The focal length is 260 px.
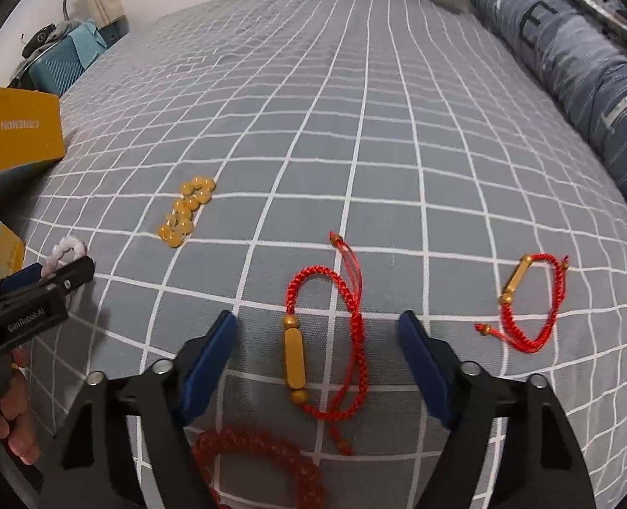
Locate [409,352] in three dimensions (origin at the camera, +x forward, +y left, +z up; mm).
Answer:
(96, -39, -40)

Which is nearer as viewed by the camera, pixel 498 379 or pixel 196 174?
pixel 498 379

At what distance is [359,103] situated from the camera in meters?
0.231

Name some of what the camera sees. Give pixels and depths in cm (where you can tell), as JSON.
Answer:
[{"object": "red bead bracelet", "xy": [263, 472]}, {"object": "yellow bead bracelet", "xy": [187, 212]}, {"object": "blue patterned pillow", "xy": [566, 80]}, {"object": "gold tube", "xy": [295, 357], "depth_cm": 11.3}]

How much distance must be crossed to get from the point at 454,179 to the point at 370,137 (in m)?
0.077

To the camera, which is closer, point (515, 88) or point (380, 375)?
point (380, 375)

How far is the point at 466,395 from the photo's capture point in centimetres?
5.9

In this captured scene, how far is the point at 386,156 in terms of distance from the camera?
0.602ft

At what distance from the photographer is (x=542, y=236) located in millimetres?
140

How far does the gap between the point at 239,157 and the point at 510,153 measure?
0.843 feet

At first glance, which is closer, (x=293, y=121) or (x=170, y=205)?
(x=170, y=205)

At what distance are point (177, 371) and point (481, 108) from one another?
378mm

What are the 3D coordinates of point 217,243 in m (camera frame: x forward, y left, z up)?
(0.150, 0.058, 0.007)

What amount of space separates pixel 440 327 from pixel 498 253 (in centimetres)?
6.8

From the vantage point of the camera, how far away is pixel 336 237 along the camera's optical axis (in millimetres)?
145

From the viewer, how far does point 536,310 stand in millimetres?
115

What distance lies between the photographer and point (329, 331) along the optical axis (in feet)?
0.403

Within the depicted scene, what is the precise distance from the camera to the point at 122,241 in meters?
0.154
